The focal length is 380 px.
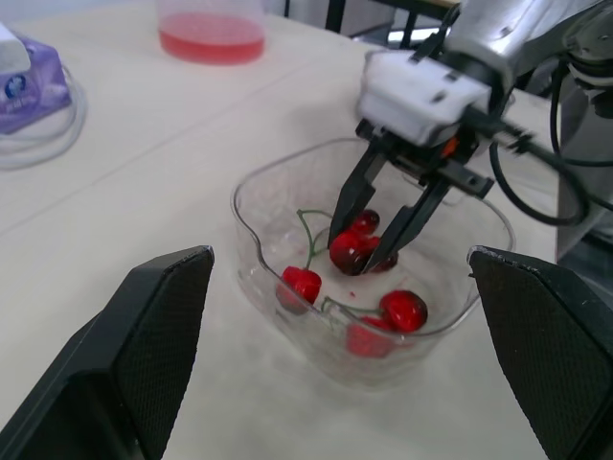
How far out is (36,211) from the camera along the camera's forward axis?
11.52 inches

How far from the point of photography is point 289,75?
553mm

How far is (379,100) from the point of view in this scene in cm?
16.7

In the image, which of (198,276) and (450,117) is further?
(450,117)

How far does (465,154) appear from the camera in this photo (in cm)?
21.9

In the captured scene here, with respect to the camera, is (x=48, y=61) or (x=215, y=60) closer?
(x=48, y=61)

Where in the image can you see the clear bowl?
[273, 169]

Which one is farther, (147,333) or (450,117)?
(450,117)

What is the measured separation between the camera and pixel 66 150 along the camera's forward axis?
0.354m

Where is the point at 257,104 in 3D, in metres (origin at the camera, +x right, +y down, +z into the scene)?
(-0.062, -0.157, 0.472)

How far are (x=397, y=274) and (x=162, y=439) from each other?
9.58 inches

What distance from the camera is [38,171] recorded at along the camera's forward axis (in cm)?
32.8

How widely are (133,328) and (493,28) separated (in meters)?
0.224

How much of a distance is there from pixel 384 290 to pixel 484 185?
0.355 ft

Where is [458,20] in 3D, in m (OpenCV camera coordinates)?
(0.084, -0.117, 0.207)

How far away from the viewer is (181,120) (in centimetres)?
42.1

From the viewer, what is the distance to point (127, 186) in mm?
329

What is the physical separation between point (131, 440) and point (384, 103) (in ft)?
0.500
